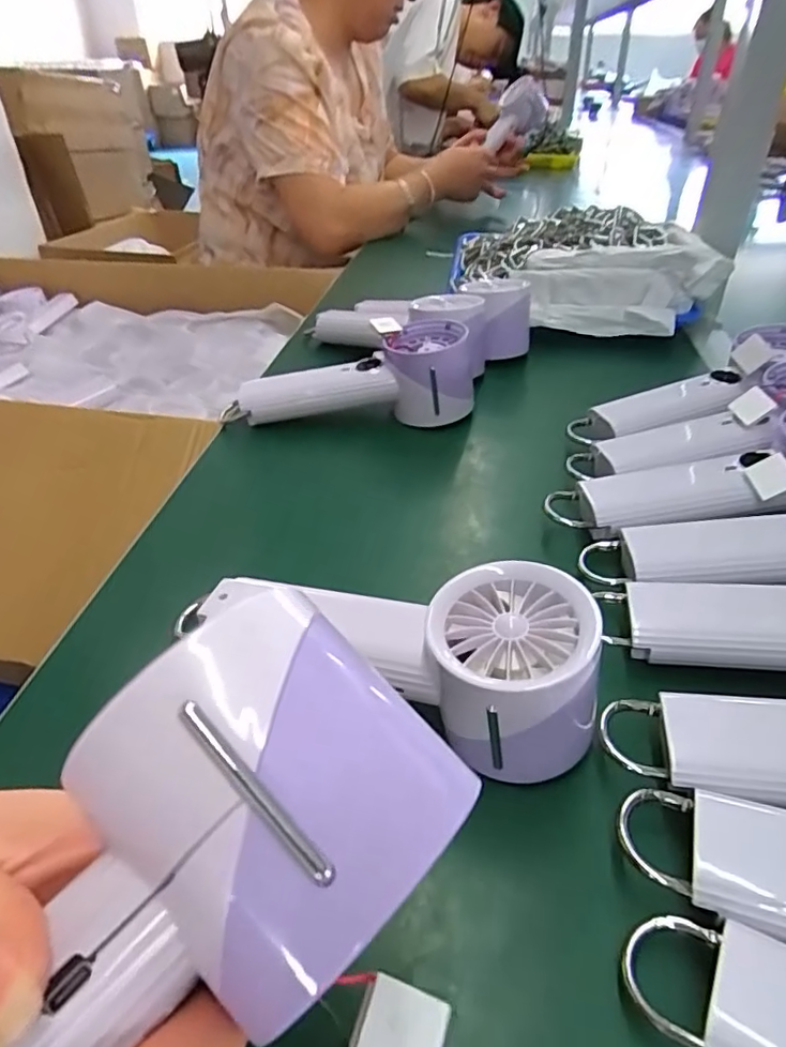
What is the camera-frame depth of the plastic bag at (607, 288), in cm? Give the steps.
Edge pixels: (529, 307), (733, 269)
True size parallel to the image plane ~ 19.4 cm
Size in the image = sqrt((733 - 529)**2 + (307 - 269)**2) = 208 px
Focal length ~ 620 px
Distance from the camera = focal length * true size / size in the image = 620 * 19.4 / 208 = 57.8 cm
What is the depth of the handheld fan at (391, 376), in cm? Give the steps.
Edge pixels: (239, 387), (474, 390)
True size parallel to the image plane ~ 18.0 cm
Size in the image = sqrt((474 - 239)**2 + (390 - 387)**2) = 235 px
Distance from the camera = focal length * true size / size in the image = 620 * 18.0 / 235 = 47.5 cm
